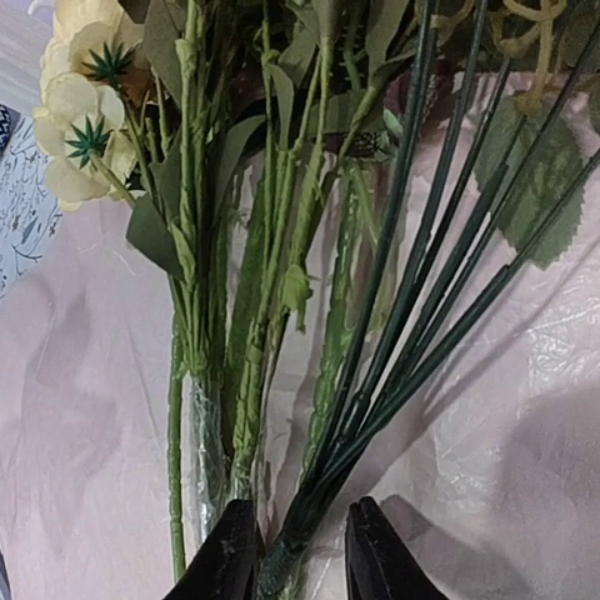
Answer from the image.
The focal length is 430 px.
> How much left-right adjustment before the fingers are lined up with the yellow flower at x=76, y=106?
From here, 3.3 inches to the left.
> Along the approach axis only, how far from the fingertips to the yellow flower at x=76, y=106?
3.6 inches.
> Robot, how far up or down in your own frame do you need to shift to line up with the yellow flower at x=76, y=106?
Just 3.7 inches up.
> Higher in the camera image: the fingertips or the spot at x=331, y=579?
In the camera image, the fingertips appear higher than the spot at x=331, y=579.
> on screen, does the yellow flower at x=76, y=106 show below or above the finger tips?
In the camera image, the yellow flower at x=76, y=106 is above the finger tips.
